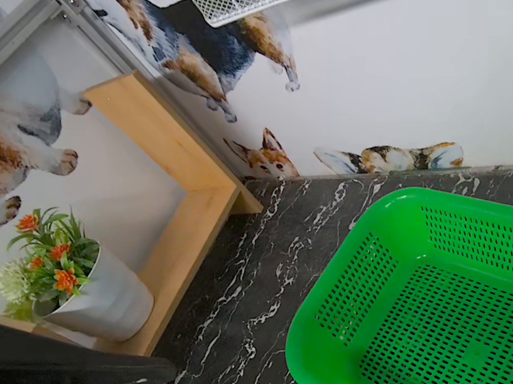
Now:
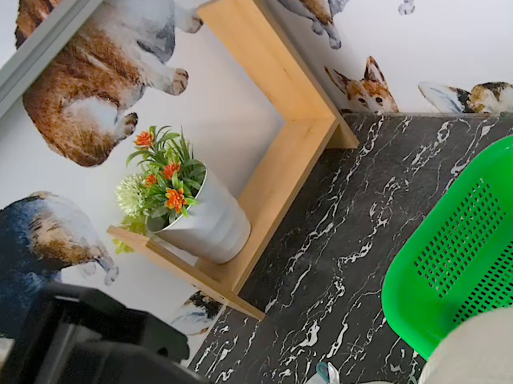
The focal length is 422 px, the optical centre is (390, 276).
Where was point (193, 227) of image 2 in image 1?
[88, 307]
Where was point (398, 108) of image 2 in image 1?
[298, 172]
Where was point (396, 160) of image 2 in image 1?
[298, 221]
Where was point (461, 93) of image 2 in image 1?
[352, 157]
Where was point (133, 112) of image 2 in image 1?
[15, 196]
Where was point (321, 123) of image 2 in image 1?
[223, 192]
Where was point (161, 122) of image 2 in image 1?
[46, 204]
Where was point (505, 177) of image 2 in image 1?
[392, 230]
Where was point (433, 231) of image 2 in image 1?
[330, 285]
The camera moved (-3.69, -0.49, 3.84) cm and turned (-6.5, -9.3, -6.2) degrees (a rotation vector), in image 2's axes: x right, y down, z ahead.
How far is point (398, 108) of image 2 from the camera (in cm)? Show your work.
In image 1: (298, 172)
Lens distortion: small, but non-square pixels can throw off triangulation
Depth ~ 83.3 cm
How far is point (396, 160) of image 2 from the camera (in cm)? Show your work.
In image 1: (298, 221)
Lens distortion: small, but non-square pixels can throw off triangulation
Depth ~ 74.1 cm
